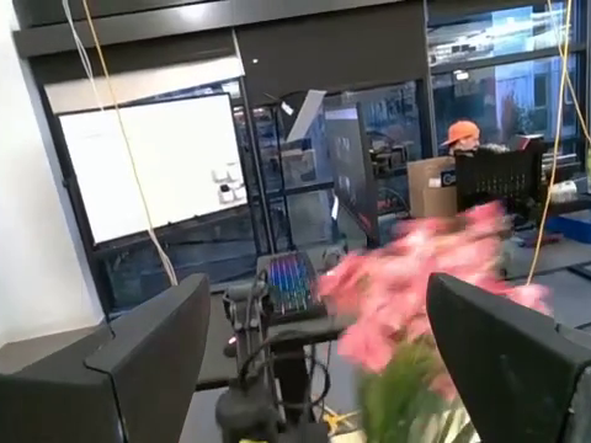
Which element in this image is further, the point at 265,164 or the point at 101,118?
the point at 265,164

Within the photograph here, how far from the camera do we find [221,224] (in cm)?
334.6

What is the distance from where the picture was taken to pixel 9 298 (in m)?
3.120

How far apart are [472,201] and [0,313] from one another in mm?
3589

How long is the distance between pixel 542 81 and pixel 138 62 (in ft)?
11.825

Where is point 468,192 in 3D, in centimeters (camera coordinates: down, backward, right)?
(-16.2, -224.1, 96.3)

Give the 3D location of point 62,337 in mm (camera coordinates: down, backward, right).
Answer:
(965, -3226, -1937)

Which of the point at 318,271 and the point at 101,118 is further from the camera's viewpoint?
the point at 101,118

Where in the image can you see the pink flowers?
(420, 286)

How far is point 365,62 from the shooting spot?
11.075 ft

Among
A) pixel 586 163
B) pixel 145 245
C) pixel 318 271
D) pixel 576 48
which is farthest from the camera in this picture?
pixel 576 48

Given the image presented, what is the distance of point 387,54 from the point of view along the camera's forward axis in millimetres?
3396

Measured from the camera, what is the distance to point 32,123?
9.610ft

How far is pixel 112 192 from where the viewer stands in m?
2.833

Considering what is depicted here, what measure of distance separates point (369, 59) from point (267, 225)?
1656 mm

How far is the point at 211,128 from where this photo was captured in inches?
118.88

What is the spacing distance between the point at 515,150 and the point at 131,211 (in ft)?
8.334

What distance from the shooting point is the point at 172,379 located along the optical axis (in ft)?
0.258
